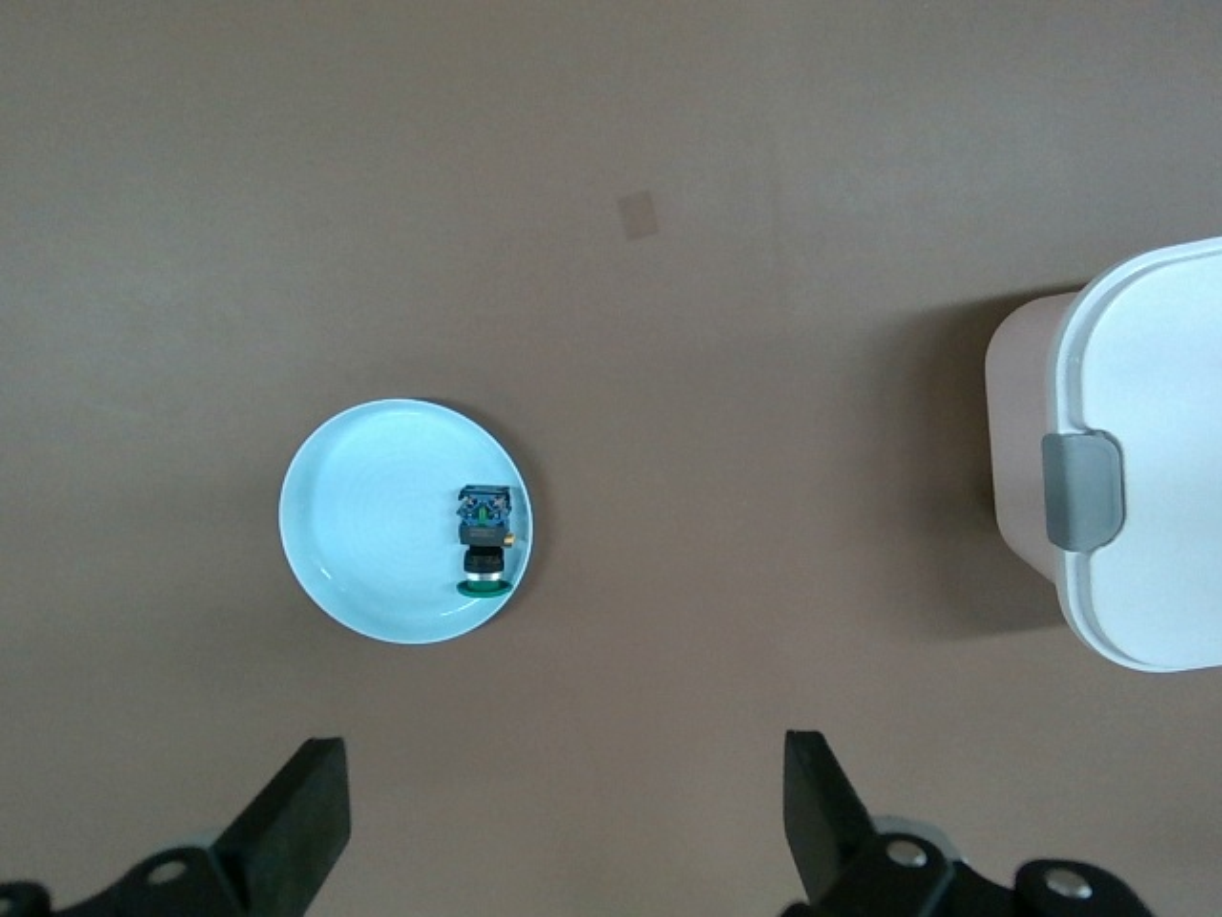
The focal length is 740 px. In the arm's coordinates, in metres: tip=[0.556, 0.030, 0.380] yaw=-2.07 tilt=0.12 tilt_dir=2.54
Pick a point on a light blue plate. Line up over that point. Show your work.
Light blue plate: pixel (375, 478)
Where the gripper would land: (609, 443)
Offset right in the picture ≈ -0.173 m
Offset up in the picture ≈ -0.023 m
Picture right, in the arm's axes = (cos(yaw), sin(yaw)) = (cos(-2.07), sin(-2.07)) = (-0.479, -0.878)
Picture up, in the arm's axes = (-sin(yaw), cos(yaw)) = (0.878, -0.479)
Move = offset right * picture right + offset up * picture up = -0.173 * (-0.479, -0.878) + (-0.023) * (0.878, -0.479) = (0.063, 0.163) m
New position = tip + move = (0.556, 0.030) + (0.063, 0.163) = (0.619, 0.193) m
Length of the move = sqrt(0.063^2 + 0.163^2) = 0.175 m
Lined up to begin with (within 0.02 m)? 0.175 >= 0.02, so no
